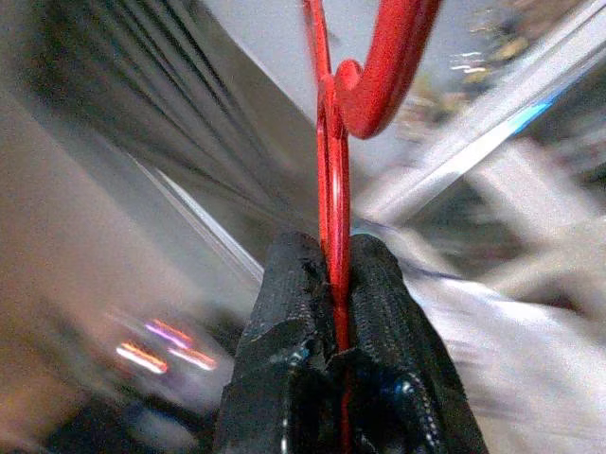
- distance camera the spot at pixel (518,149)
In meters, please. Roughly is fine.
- 0.85 m
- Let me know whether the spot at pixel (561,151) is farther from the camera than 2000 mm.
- No
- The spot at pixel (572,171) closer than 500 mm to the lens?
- No
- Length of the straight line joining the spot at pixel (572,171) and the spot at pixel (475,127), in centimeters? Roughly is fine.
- 23 cm
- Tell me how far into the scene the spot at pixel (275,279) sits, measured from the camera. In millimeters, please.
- 73 mm
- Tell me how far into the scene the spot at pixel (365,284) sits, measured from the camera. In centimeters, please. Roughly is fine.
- 7 cm
